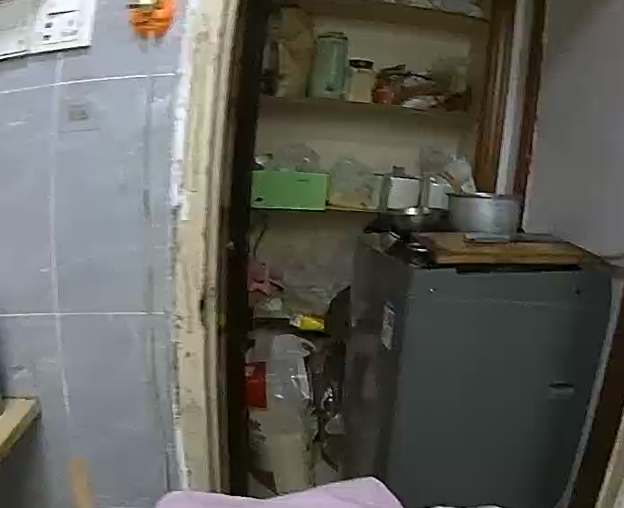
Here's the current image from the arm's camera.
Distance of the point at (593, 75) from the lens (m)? Approx. 1.316 metres.
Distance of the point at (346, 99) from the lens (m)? Approx. 1.897 metres.
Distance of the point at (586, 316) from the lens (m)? Approx. 1.123 metres.
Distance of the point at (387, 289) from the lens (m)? Approx. 1.209 metres.
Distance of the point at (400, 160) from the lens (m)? Approx. 2.022 metres.
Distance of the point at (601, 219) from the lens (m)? Approx. 1.237 metres.
